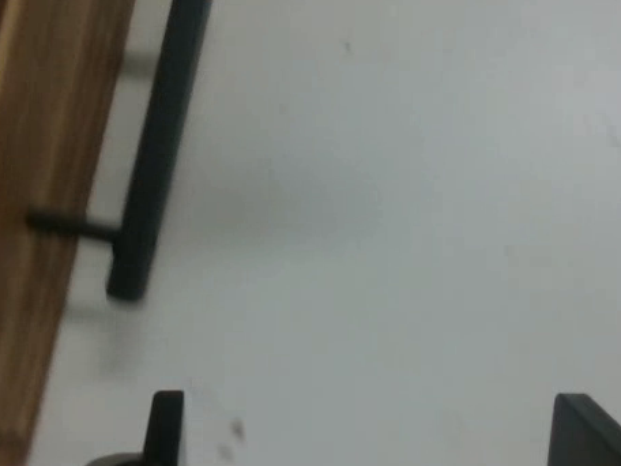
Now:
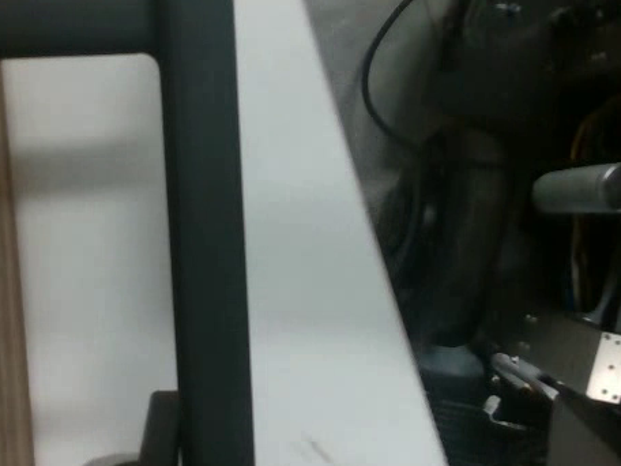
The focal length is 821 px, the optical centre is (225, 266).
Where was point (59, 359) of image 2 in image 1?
[615, 236]
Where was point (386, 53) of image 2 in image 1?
out of view
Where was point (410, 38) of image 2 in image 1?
out of view
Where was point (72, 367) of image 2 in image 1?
out of view
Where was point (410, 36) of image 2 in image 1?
out of view
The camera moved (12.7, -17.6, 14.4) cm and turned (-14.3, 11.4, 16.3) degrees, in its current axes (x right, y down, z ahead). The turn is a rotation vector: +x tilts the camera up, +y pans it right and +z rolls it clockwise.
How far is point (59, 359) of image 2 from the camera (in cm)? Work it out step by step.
In image 1: (615, 236)
Lens distortion: small
Without the rotation = (615, 236) rotated by (14.3, -11.4, -16.3) degrees = (395, -50)
Shift in y = -50 − 359 = -409 px
Pixels from centre = -50 − 266 = -316 px
Depth = (focal length × move down − pixels from centre × move ahead) ÷ shift = (821 × (-17.6) − (-316) × 14.4) ÷ (-409) = (-14449.6 − (-4550.4)) ÷ (-409) = -9899.2 ÷ (-409) = 24.2 cm
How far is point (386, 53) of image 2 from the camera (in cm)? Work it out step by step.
In image 1: out of view, so can't triangulate
Depth by eye ≈ 88.1 cm
